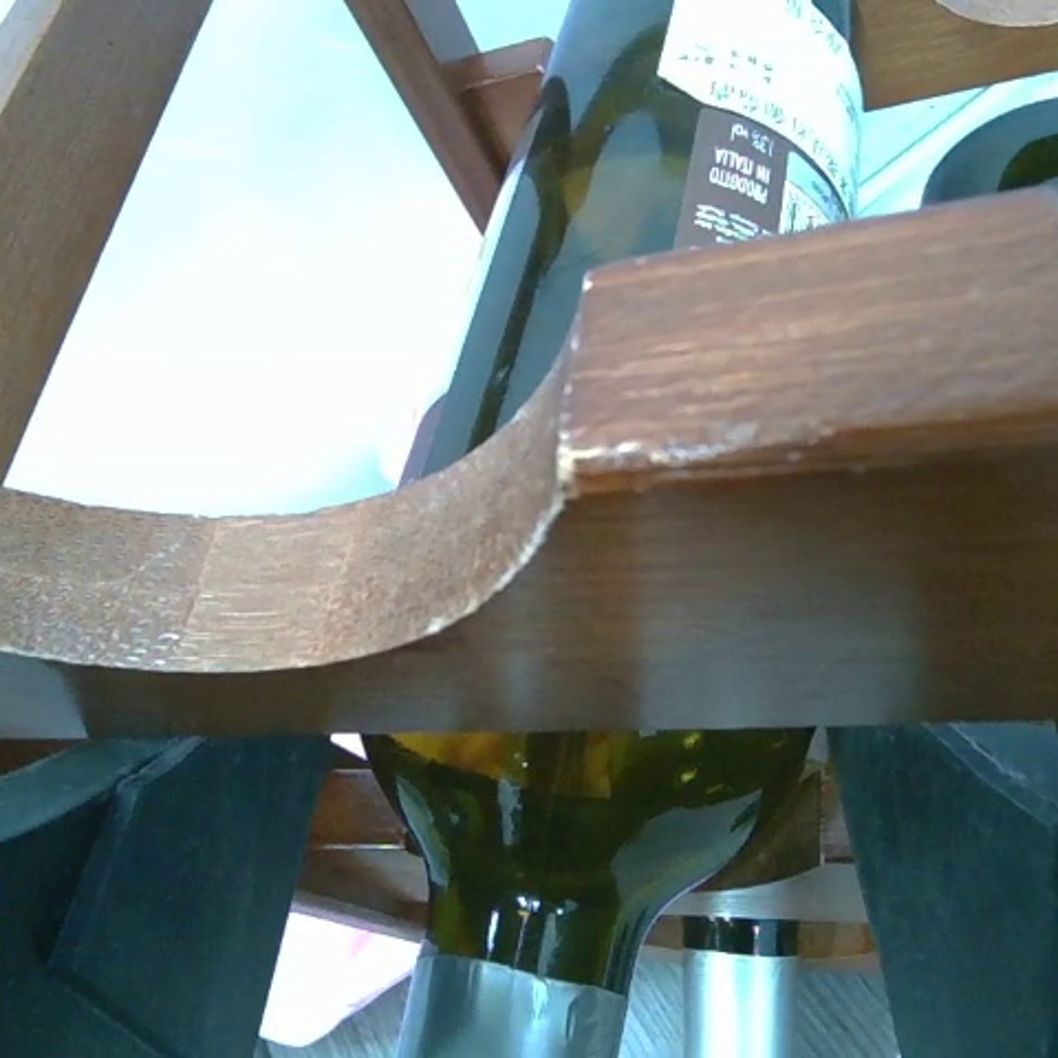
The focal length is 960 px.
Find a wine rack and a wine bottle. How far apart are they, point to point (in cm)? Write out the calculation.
Wine rack: at (951, 490), depth ≈ 4.7 cm
Wine bottle: at (737, 948), depth ≈ 22.8 cm
Difference across the image ≈ 10.2 cm
Depth difference = 22.8 − 4.7 = 18.1 cm
Distance = √(difference across the image² + depth difference²) = √(10.2² + 18.1²) = 20.8 cm
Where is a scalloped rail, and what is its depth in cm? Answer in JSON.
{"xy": [821, 512], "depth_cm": 4.9}
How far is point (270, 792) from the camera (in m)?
0.12
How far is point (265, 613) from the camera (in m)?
0.08
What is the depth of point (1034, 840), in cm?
8.0
